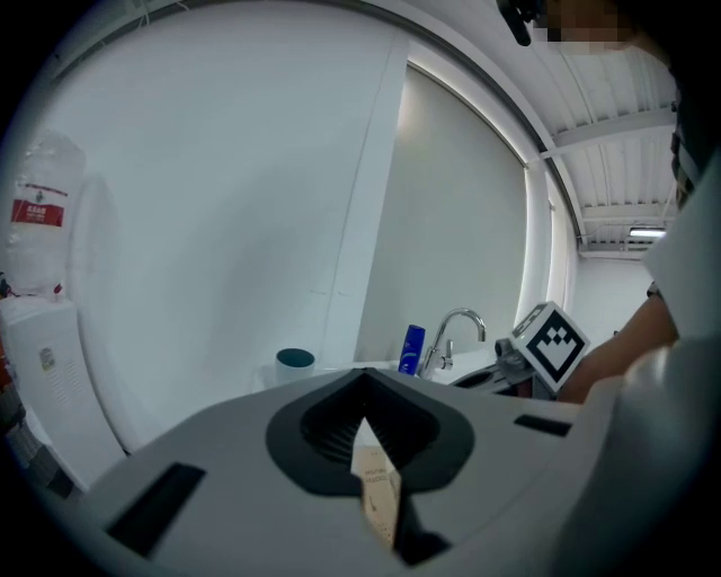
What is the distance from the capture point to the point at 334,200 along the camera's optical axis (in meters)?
0.408

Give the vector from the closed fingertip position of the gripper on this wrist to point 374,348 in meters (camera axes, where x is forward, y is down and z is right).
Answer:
(0.538, 0.187, 0.049)

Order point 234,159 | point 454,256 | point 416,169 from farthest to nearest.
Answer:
point 454,256 → point 416,169 → point 234,159

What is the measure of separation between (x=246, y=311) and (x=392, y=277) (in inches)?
19.59

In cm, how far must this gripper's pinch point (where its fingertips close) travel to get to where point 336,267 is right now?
34.3

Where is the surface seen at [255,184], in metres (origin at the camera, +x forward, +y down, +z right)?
(0.340, -0.254, -0.257)

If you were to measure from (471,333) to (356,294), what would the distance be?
2.653 feet

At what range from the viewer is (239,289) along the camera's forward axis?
35.4 cm

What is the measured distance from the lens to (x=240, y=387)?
14.35 inches

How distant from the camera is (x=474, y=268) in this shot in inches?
32.34

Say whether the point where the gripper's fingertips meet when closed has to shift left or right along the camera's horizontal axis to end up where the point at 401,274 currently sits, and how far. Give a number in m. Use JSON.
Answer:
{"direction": "right", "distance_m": 0.155}

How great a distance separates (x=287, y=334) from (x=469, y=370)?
2.286ft

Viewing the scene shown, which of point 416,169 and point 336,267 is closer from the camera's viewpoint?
point 336,267

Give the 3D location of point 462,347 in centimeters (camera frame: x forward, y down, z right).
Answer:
(84.8, 33.8, 57.7)

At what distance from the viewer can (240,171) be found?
1.057 ft

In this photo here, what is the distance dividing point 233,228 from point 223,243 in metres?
0.044

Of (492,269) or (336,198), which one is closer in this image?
(336,198)

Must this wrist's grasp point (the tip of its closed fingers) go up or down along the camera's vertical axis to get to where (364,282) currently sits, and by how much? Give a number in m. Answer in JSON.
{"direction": "up", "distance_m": 0.069}

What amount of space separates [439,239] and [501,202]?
748mm

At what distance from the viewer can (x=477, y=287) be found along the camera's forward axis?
84.2 centimetres

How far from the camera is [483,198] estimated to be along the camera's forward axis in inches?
32.23

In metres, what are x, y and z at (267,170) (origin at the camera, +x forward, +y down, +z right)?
(0.345, -0.293, -0.231)

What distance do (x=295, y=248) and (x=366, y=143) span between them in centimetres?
37.7

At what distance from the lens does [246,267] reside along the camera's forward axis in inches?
13.99

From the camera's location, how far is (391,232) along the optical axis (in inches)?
24.63

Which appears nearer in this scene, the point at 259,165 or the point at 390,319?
the point at 259,165

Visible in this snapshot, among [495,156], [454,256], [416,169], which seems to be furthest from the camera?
[495,156]
